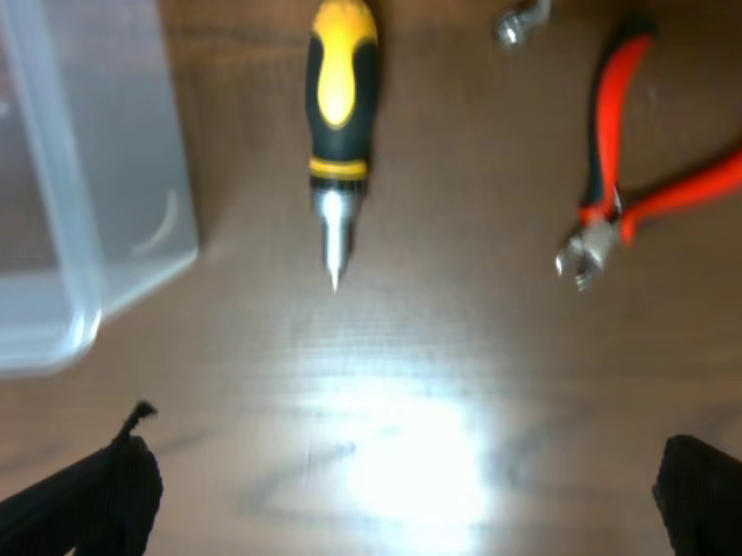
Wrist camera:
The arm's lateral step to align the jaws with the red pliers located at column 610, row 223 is 3.5 inches to the right.
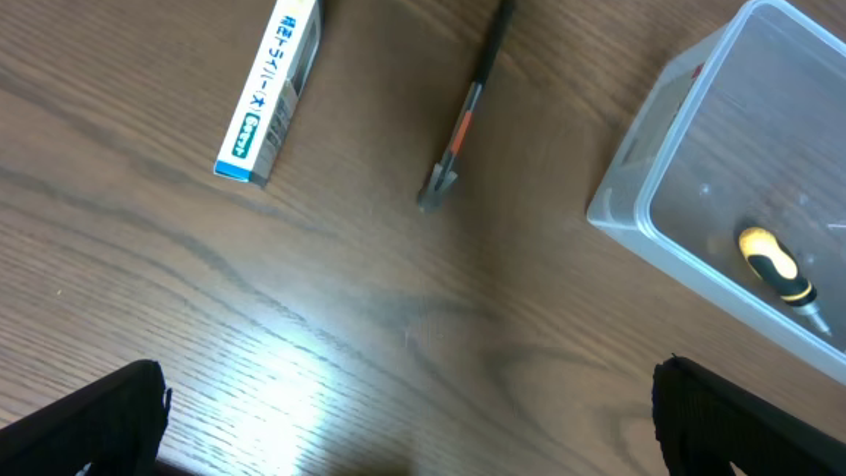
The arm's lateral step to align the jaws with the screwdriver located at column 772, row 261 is 11.4 inches to the right.
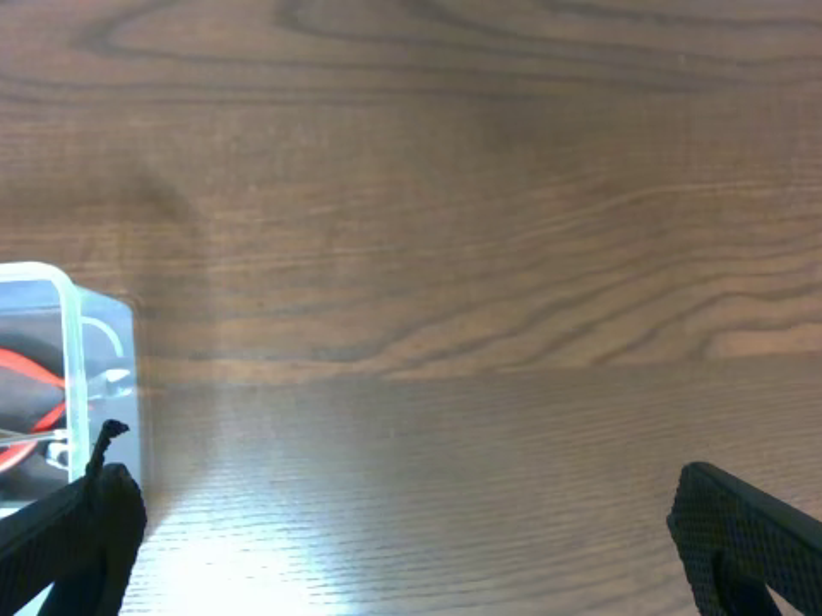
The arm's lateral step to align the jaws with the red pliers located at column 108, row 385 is 7.6 inches to the left.
